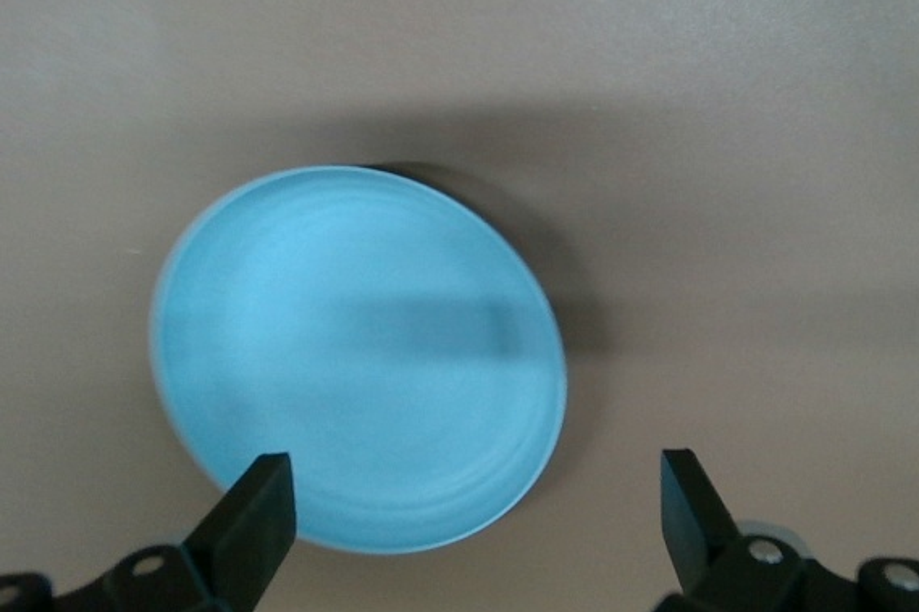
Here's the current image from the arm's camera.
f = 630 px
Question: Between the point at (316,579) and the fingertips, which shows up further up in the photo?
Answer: the fingertips

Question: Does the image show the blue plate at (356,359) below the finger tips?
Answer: no

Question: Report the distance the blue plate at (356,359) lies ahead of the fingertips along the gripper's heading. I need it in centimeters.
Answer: 15.2

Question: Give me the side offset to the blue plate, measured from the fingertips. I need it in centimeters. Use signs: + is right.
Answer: -7.1

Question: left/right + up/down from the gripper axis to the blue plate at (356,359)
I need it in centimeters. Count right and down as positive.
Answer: (-7.1, 2.3)

